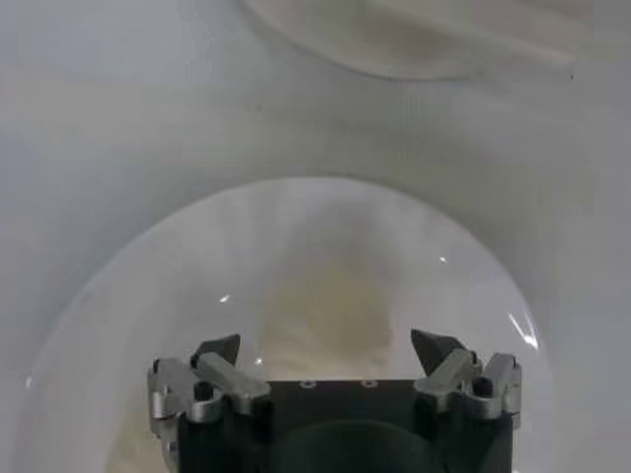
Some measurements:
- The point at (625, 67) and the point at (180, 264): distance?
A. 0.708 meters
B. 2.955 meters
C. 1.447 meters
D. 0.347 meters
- D
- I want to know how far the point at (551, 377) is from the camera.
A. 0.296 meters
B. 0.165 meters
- A
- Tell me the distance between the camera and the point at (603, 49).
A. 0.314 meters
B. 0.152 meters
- A
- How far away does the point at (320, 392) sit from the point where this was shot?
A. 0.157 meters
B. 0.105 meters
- A
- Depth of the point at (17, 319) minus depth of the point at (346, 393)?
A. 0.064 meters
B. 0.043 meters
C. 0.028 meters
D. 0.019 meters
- A
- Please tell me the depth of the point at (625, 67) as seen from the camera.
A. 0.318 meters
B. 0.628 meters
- A
